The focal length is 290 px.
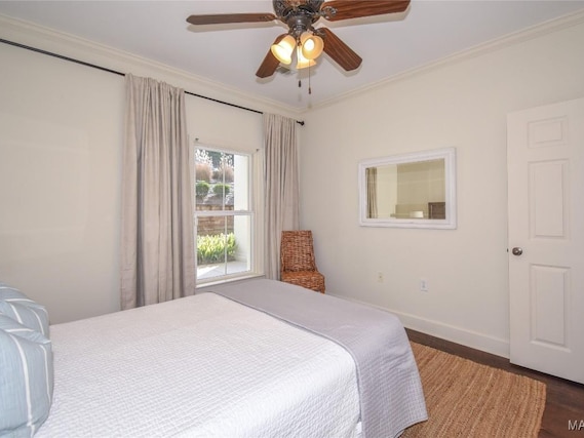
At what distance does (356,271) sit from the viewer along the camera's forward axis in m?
3.53

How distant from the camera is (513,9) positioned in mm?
2021

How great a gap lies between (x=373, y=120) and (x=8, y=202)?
3.32m

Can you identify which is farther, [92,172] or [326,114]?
[326,114]

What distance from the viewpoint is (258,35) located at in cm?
239

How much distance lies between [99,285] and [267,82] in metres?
2.58

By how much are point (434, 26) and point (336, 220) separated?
2.21 metres

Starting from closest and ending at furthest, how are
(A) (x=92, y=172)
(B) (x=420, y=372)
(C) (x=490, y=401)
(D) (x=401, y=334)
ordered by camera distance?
(D) (x=401, y=334) < (C) (x=490, y=401) < (B) (x=420, y=372) < (A) (x=92, y=172)

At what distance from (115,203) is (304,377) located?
2368mm

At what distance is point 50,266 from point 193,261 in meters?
1.11

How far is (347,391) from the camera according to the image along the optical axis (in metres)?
1.21

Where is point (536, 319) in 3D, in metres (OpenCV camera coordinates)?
(1.89, 0.78, 2.17)

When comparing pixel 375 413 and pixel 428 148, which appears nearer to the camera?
pixel 375 413

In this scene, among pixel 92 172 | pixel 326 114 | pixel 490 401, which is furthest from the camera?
pixel 326 114

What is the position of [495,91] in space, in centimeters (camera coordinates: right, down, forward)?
(174, -109, 243)

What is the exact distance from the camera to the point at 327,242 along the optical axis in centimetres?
385

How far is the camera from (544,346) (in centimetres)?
213

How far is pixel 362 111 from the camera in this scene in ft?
11.1

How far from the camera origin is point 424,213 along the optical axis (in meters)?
2.93

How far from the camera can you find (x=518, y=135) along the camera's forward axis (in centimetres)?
221

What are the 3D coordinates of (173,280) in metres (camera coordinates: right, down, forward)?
(-1.13, 0.59, 2.90)

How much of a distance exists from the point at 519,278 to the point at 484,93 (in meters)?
1.59

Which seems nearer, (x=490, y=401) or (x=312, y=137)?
(x=490, y=401)
